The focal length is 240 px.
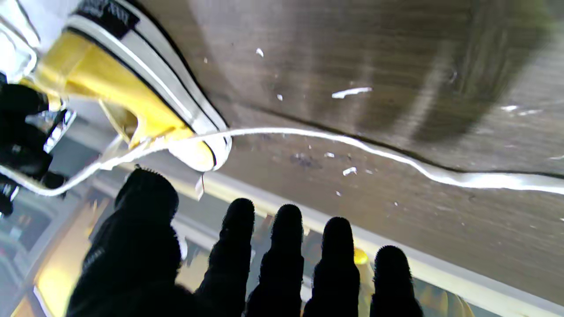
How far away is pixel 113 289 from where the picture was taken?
0.052m

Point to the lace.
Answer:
(397, 158)

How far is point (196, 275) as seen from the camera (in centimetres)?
55.0

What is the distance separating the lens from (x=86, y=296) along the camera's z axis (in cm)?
5.1

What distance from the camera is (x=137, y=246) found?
0.194 ft

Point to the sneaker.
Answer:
(110,84)

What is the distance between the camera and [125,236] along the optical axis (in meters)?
0.060

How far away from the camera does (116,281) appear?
0.175 ft

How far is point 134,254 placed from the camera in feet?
0.190
